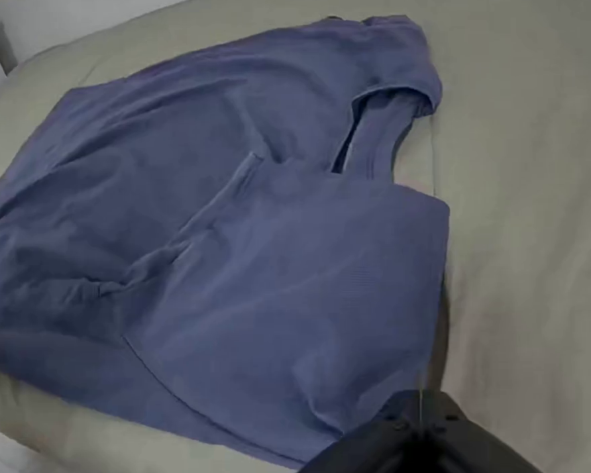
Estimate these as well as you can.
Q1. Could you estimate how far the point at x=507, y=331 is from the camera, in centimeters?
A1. It's about 17.6 cm away.

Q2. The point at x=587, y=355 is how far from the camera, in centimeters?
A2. That's 15.1 cm.

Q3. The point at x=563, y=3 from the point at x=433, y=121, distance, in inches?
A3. Just about 16.7 in.

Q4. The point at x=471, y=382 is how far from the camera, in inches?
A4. About 6.6 in.

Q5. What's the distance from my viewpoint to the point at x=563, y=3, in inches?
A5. Close to 16.8 in.

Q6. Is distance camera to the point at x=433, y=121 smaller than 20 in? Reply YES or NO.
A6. YES.

